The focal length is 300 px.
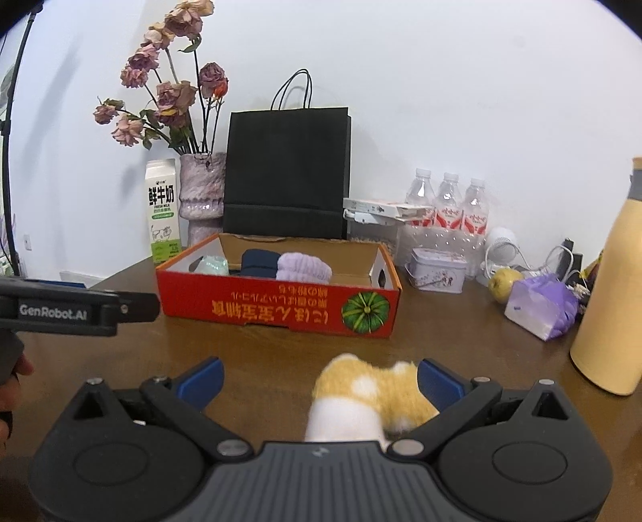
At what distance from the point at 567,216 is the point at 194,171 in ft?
2.90

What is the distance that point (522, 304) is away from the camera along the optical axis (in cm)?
40.8

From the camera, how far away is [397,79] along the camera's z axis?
1.711 ft

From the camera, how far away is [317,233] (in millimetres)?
570

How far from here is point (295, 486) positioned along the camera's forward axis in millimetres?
45

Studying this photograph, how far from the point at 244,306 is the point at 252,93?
53.9 centimetres

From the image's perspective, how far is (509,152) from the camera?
526mm

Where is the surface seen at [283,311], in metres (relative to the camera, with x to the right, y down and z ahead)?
(-0.048, 0.028, 0.371)

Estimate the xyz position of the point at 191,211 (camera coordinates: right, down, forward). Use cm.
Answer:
(-28.3, -16.9, 58.8)

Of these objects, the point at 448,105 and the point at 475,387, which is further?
the point at 448,105

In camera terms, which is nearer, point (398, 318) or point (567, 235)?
point (398, 318)

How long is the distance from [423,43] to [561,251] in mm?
594

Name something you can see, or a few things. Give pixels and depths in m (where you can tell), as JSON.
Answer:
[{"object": "yellow flask", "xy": [614, 305]}, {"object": "pear", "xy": [503, 279], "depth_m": 0.470}, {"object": "red cardboard box", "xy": [281, 309], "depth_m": 0.370}, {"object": "tin", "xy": [437, 268], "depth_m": 0.524}, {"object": "yellow-and-white fuzzy sock", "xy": [363, 401], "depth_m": 0.201}, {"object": "purple packet", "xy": [539, 307], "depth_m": 0.380}]

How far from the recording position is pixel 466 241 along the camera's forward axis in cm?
57.8

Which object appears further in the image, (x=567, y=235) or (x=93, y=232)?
(x=93, y=232)

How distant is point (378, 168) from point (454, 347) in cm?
42.5

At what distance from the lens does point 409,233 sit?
593mm

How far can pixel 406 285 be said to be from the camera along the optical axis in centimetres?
55.7
